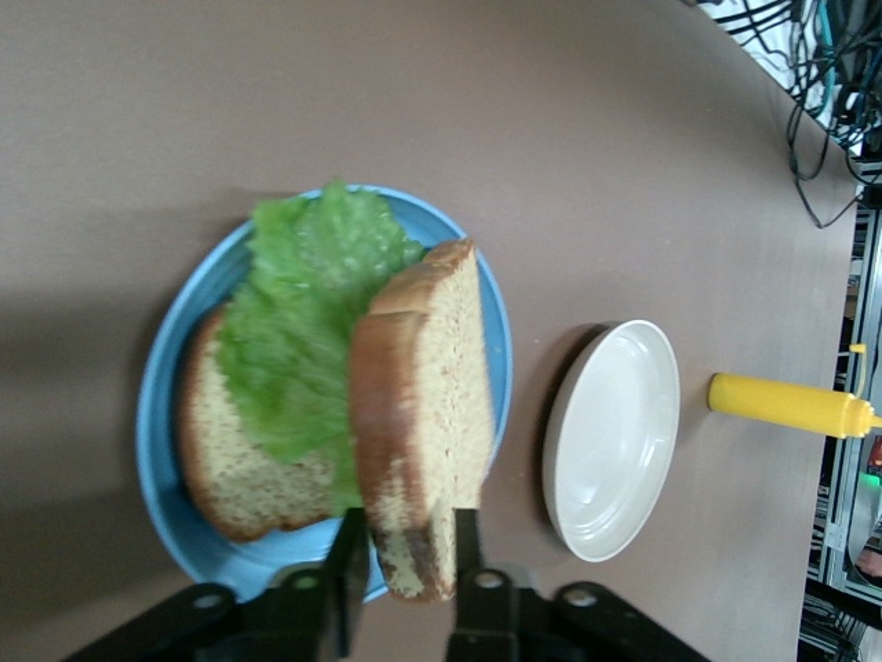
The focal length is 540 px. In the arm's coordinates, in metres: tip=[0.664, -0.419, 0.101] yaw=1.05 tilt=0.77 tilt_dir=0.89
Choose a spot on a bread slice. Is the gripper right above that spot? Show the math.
Bread slice: pixel (250, 495)
Spot straight below the gripper: (285, 460)
Offset right in the picture ≈ -0.013 m
Offset up in the picture ≈ -0.014 m
Picture right, in the arm's axes = (cos(yaw), sin(yaw)) = (cos(1.05), sin(1.05)) = (0.498, 0.867)
Picture up, in the arm's axes = (-sin(yaw), cos(yaw)) = (-0.867, 0.498)
Move = offset right × picture right + offset up × picture up = -0.013 × (0.498, 0.867) + (-0.014) × (-0.867, 0.498) = (0.006, -0.018) m
New position = tip + move = (0.664, -0.419) + (0.006, -0.018) = (0.670, -0.437) m
Length of the move = √(0.006² + (-0.018)²) = 0.019 m
Lined up (within 0.02 m)? 0.019 < 0.02, so yes
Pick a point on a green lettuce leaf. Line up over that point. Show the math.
Green lettuce leaf: pixel (325, 251)
Spot straight below the gripper: (285, 460)
Offset right in the picture ≈ 0.014 m
Offset up in the picture ≈ 0.085 m
Picture right, in the arm's axes = (cos(yaw), sin(yaw)) = (cos(1.05), sin(1.05)) = (0.498, 0.867)
Picture up, in the arm's axes = (-sin(yaw), cos(yaw)) = (-0.867, 0.498)
Move = offset right × picture right + offset up × picture up = 0.014 × (0.498, 0.867) + 0.085 × (-0.867, 0.498) = (-0.067, 0.054) m
New position = tip + move = (0.664, -0.419) + (-0.067, 0.054) = (0.597, -0.365) m
Length of the move = √((-0.067)² + 0.054²) = 0.086 m
Lined up already (within 0.02 m)? 0.086 ≥ 0.02, so no
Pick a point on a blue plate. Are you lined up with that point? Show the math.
Blue plate: pixel (243, 566)
Spot straight below the gripper: (285, 460)
Offset right in the picture ≈ -0.015 m
Offset up in the picture ≈ -0.051 m
Picture right, in the arm's axes = (cos(yaw), sin(yaw)) = (cos(1.05), sin(1.05)) = (0.498, 0.867)
Picture up, in the arm's axes = (-sin(yaw), cos(yaw)) = (-0.867, 0.498)
Move = offset right × picture right + offset up × picture up = -0.015 × (0.498, 0.867) + (-0.051) × (-0.867, 0.498) = (0.037, -0.038) m
New position = tip + move = (0.664, -0.419) + (0.037, -0.038) = (0.701, -0.457) m
Length of the move = √(0.037² + (-0.038)²) = 0.053 m
Lined up (within 0.02 m)? 0.053 ≥ 0.02, so no
